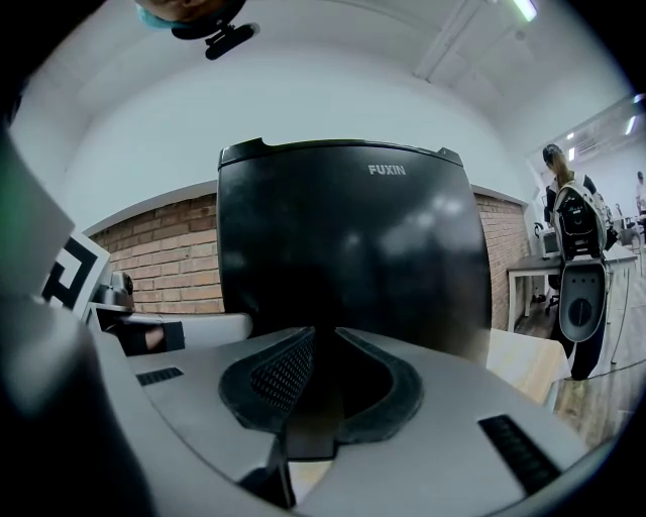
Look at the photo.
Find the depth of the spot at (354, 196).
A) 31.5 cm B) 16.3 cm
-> B
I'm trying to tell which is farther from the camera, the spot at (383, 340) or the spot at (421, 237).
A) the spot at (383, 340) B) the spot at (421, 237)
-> B
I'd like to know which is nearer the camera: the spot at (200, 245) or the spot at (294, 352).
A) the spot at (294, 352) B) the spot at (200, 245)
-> A
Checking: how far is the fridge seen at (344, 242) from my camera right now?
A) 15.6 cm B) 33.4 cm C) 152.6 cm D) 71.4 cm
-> A
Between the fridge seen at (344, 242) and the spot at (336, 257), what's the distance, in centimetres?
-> 1.8 cm
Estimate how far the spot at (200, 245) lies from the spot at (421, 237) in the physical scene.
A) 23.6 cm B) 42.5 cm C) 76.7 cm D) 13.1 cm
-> C
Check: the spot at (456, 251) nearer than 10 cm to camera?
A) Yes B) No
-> B
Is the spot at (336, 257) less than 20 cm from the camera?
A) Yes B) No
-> A
